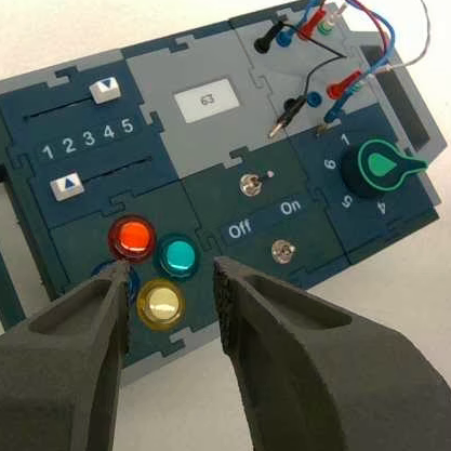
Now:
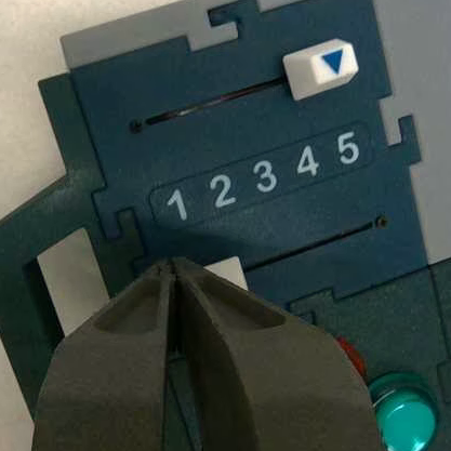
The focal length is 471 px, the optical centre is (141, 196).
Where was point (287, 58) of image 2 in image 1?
[90, 86]
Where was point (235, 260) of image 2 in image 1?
[77, 173]
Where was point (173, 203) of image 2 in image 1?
[45, 151]
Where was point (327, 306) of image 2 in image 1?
[129, 199]
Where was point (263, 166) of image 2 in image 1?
[87, 134]
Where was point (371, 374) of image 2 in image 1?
[159, 235]
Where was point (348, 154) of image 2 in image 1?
[128, 128]
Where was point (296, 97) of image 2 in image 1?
[97, 102]
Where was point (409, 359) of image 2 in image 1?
[179, 227]
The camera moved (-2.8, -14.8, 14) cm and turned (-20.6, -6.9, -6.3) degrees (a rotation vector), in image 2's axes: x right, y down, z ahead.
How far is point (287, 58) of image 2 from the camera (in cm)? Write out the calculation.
In image 1: (90, 86)
Lens distortion: small
With the camera's turn undone = (90, 86) rotated by (20.6, 6.9, 6.3) degrees = (169, -120)
Disparity in y = -120 - 58 = -178 px
Pixels from centre = -120 - 196 = -316 px
Depth = (focal length * move down - pixels from centre * move ahead) / disparity = (471 * (-14.8) - (-316) * 14) / (-178) = (-6970.8 - (-4424)) / (-178) = -2546.8 / (-178) = 14.3 cm
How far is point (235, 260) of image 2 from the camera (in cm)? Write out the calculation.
In image 1: (77, 173)
Lens distortion: small
With the camera's turn undone = (77, 173) rotated by (20.6, 6.9, 6.3) degrees = (145, -11)
Disparity in y = -11 - 260 = -271 px
Pixels from centre = -11 - 196 = -207 px
Depth = (focal length * move down - pixels from centre * move ahead) / disparity = (471 * (-14.8) - (-207) * 14) / (-271) = (-6970.8 - (-2898)) / (-271) = -4072.8 / (-271) = 15.0 cm
